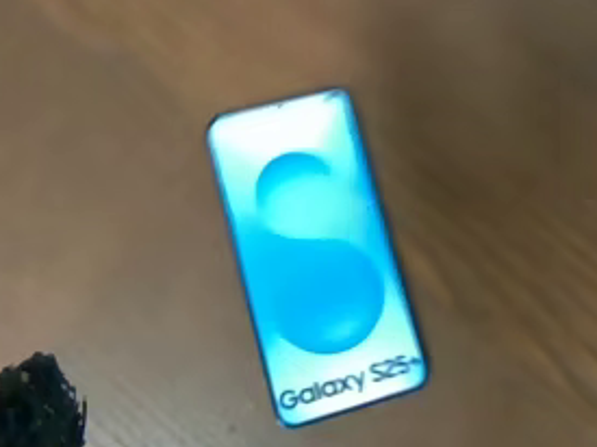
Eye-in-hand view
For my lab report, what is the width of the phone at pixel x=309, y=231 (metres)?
I'd say 0.073 m.
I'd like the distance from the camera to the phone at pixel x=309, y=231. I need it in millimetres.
It's 349 mm away.
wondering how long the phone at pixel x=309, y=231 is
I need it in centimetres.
It comes to about 15.6 cm.
